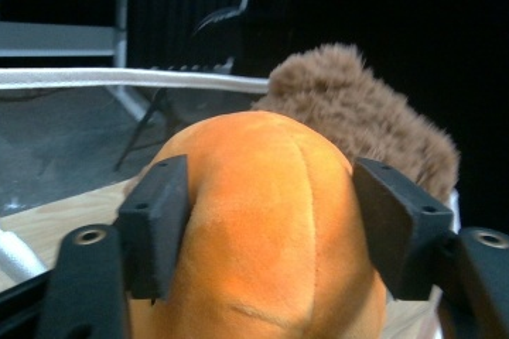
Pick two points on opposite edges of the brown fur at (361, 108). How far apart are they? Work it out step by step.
True size ≈ 13.1 cm
Endpoints: (280, 65), (457, 159)
Apparent size = sqrt((457 - 280)^2 + (159 - 65)^2) = 200 px
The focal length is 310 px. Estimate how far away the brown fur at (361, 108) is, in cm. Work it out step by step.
Distance = focal length * true size / apparent size = 310 * 13.1 / 200 = 20.3 cm
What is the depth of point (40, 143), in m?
1.338
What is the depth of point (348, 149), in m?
0.177
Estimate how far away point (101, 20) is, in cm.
162.6
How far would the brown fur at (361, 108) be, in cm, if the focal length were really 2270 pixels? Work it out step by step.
Distance = focal length * true size / apparent size = 2270 * 13.1 / 200 = 148.7 cm
